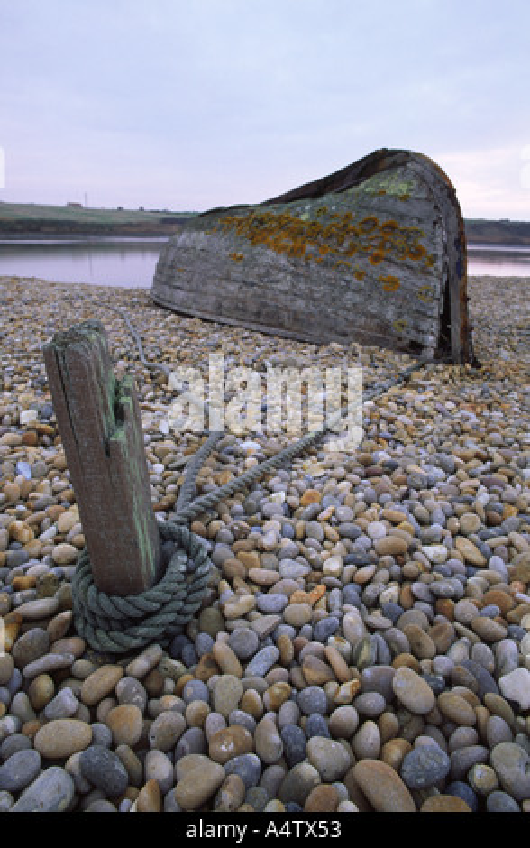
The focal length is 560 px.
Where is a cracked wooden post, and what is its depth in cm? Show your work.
Location: (105, 459)
Opposite edges: (76, 325), (134, 592)
Size in pixels = √((134 - 76)² + (592 - 325)²) = 273 px
Actual size ≈ 38.0 cm
Distance = focal length · actual size / size in pixels = 560 · 38.0 / 273 = 77.9 cm
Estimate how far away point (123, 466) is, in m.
0.771
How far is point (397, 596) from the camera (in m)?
0.913
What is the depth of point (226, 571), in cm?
96.4
